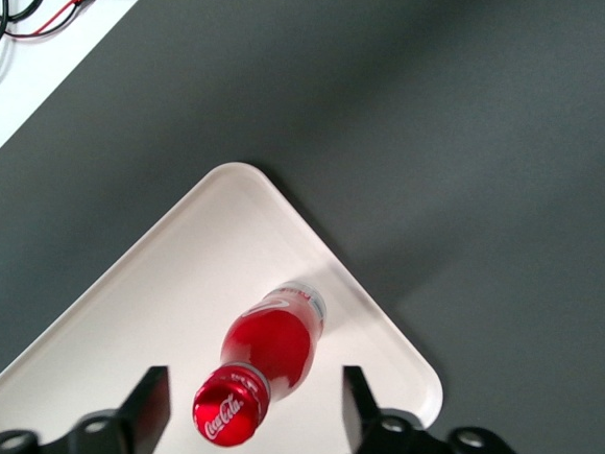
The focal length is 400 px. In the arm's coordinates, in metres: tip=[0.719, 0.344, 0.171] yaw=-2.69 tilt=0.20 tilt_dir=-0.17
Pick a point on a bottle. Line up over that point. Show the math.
Bottle: pixel (267, 352)
Spot straight below the gripper: (254, 376)
Error right in the picture ≈ -0.001 m
Error up in the picture ≈ 0.000 m
Picture right, in the arm's axes = (cos(yaw), sin(yaw)) = (cos(-2.69), sin(-2.69)) = (-0.900, -0.436)
Picture up, in the arm's axes = (-sin(yaw), cos(yaw)) = (0.436, -0.900)
Move = error right × picture right + error up × picture up = -0.001 × (-0.900, -0.436) + 0.000 × (0.436, -0.900) = (0.001, 0.000) m
Goal = tip + move = (0.719, 0.344) + (0.001, 0.000) = (0.720, 0.344) m
Distance to move = √(0.001² + 0.000²) = 0.001 m
Lined up before moving (within 0.02 m)? 0.001 < 0.02, so yes
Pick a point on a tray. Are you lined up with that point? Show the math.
Tray: pixel (233, 240)
Spot straight below the gripper: (254, 376)
Error right in the picture ≈ -0.056 m
Error up in the picture ≈ 0.054 m
Picture right, in the arm's axes = (cos(yaw), sin(yaw)) = (cos(-2.69), sin(-2.69)) = (-0.900, -0.436)
Picture up, in the arm's axes = (-sin(yaw), cos(yaw)) = (0.436, -0.900)
Move = error right × picture right + error up × picture up = -0.056 × (-0.900, -0.436) + 0.054 × (0.436, -0.900) = (0.074, -0.024) m
Goal = tip + move = (0.719, 0.344) + (0.074, -0.024) = (0.793, 0.320) m
Distance to move = √(0.074² + (-0.024)²) = 0.078 m
Lined up (within 0.02 m)? 0.078 ≥ 0.02, so no
